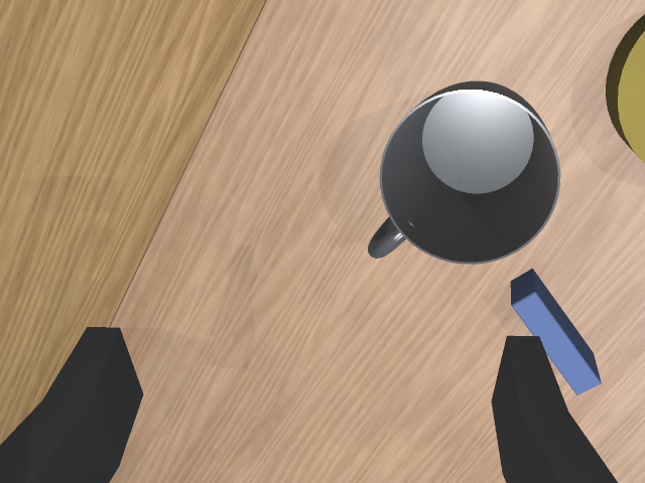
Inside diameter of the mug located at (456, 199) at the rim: 3.5 inches
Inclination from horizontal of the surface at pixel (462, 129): 0 degrees
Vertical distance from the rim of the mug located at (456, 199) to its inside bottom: 4.5 inches
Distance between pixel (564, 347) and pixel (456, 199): 4.8 inches
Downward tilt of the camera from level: 65 degrees
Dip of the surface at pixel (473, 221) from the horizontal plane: 86 degrees
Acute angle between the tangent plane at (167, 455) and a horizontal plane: 0 degrees
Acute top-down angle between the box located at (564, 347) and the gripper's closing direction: 51 degrees
